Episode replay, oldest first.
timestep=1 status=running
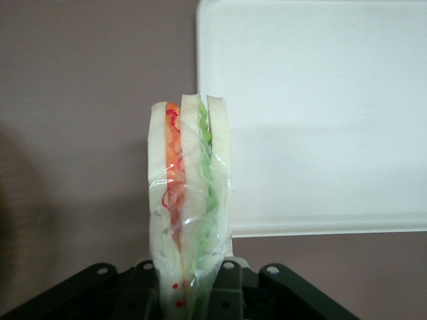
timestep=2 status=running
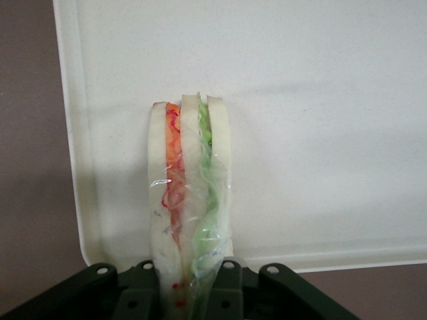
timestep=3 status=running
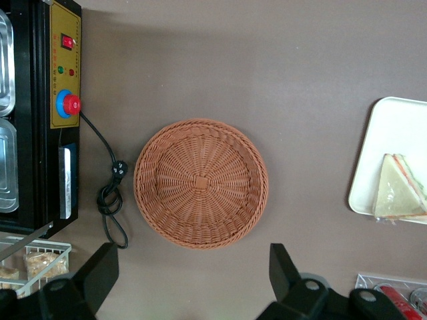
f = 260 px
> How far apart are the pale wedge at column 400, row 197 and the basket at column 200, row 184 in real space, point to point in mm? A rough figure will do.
About 455mm.
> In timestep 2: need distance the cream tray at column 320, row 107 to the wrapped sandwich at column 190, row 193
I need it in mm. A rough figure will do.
About 135mm.
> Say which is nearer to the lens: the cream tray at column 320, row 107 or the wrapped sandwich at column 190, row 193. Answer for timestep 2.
The wrapped sandwich.
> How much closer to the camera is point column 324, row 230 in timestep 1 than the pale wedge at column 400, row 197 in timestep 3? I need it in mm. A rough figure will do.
289mm.
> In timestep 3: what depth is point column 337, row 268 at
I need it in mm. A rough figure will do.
About 636mm.
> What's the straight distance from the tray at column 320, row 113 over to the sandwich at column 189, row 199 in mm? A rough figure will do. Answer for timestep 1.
About 221mm.
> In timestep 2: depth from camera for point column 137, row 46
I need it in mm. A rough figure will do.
About 188mm.
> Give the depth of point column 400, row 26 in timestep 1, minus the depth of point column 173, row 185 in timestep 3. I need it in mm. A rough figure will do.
-320mm.
